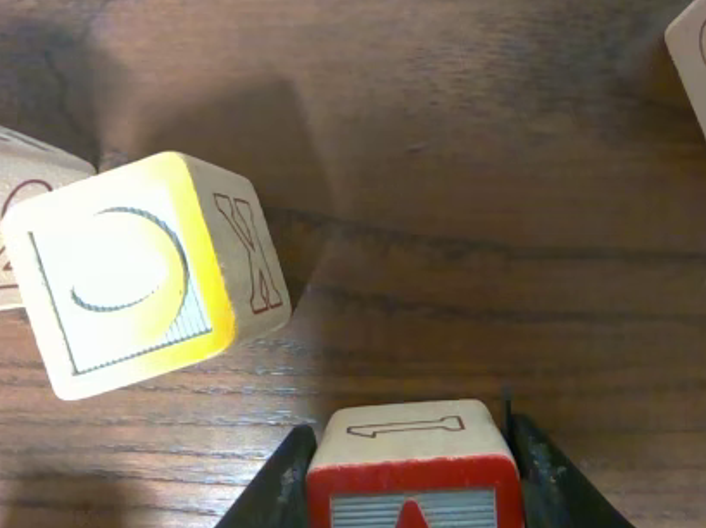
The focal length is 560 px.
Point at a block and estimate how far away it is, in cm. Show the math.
Position in the image: (140, 245)
Opposite edges: (114, 169), (179, 366)
Span in the image = √((179 - 114)² + (366 - 169)²) = 207 px
Physical span ≈ 3.0 cm
Distance = focal length · physical span / span in the image = 560 · 3.0 / 207 = 8.1 cm
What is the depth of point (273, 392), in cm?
11.0
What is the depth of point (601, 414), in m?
0.11
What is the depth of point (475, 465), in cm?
7.4
